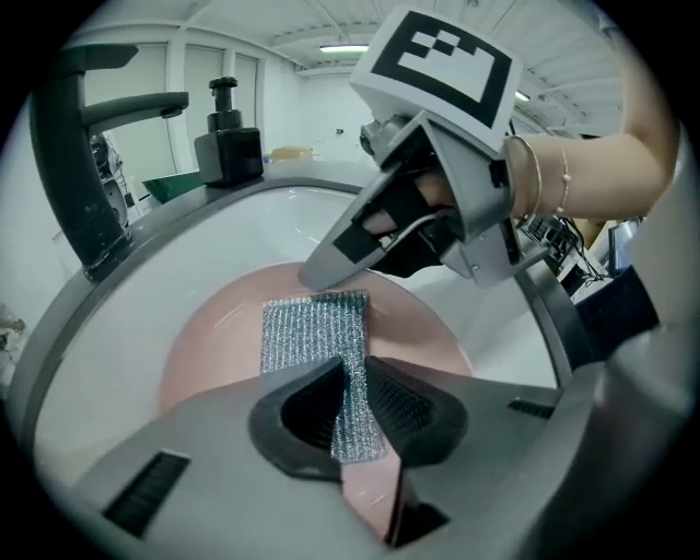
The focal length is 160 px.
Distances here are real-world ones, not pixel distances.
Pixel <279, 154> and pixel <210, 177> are two hundred seventy-eight centimetres apart.
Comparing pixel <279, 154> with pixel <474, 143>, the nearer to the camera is pixel <474, 143>.
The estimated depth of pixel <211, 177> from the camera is fifteen centimetres.
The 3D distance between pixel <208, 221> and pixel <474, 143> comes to twenty-one centimetres.
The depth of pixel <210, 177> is fifteen centimetres.
